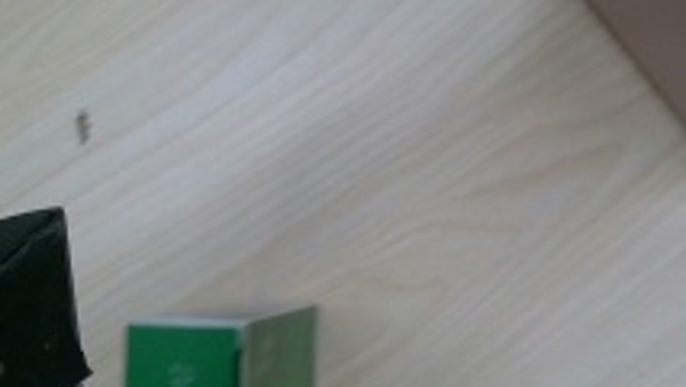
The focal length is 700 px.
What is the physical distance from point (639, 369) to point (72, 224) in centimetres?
25.0

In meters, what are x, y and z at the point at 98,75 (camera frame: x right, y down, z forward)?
(-0.111, -0.053, 0.316)

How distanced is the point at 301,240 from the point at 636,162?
14.7 cm

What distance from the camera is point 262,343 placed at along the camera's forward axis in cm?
17.8

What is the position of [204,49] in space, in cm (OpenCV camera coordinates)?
(-6.2, -6.4, 31.4)

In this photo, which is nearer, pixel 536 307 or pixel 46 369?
pixel 46 369

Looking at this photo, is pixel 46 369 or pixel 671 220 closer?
pixel 46 369

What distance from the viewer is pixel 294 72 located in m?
0.31

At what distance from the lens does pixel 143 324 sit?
0.16 metres

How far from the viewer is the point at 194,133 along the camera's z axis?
0.31 meters

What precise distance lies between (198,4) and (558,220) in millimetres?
186

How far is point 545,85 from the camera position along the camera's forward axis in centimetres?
30.2

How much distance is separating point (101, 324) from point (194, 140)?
3.53 inches

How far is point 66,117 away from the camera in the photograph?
1.033 feet

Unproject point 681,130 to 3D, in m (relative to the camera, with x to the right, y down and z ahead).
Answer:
(0.144, -0.027, 0.296)

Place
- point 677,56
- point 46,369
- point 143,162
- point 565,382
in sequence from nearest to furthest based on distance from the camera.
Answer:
point 46,369 < point 677,56 < point 565,382 < point 143,162

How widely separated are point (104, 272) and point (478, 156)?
0.558 feet

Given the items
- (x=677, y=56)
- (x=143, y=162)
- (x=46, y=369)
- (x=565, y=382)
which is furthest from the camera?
(x=143, y=162)

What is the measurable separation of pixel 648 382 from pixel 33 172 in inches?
11.01

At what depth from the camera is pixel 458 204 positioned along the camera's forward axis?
298 mm

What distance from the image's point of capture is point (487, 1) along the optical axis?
1.011 ft

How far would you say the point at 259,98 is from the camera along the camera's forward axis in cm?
31.0

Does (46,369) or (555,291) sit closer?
(46,369)
